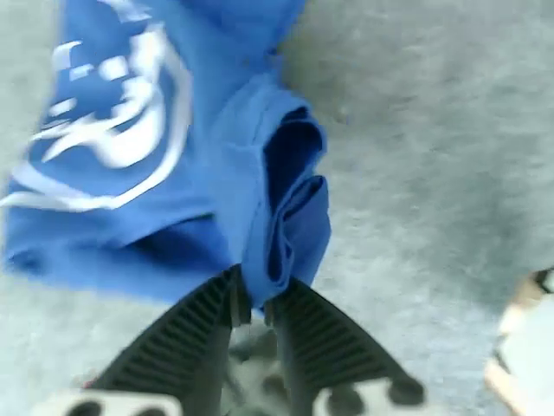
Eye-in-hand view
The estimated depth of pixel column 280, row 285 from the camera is 4.7 inches.
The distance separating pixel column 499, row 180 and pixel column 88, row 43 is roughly 9.2 inches.
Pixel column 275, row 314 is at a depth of 4.6 inches.
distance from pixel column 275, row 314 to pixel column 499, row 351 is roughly 7.3 inches
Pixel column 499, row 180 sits 8.3 inches from the camera.
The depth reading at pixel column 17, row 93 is 10.0 inches.
